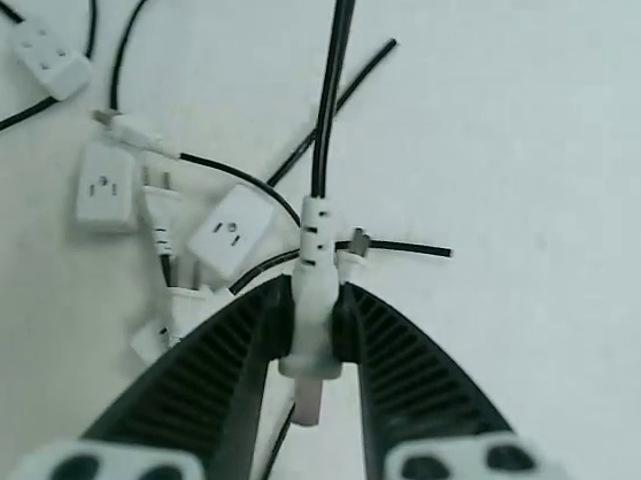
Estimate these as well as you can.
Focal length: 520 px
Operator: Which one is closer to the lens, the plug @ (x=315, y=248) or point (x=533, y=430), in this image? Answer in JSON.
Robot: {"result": "plug @ (x=315, y=248)"}
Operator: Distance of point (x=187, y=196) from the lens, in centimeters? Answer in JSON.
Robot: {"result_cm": 29.9}
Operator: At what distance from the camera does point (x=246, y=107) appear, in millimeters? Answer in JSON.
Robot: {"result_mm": 314}
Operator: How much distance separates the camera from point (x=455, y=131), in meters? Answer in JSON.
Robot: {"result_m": 0.311}
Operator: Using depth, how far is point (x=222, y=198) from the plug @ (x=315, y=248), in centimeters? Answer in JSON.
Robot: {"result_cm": 18.0}
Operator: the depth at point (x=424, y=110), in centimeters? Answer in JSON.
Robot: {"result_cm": 31.4}
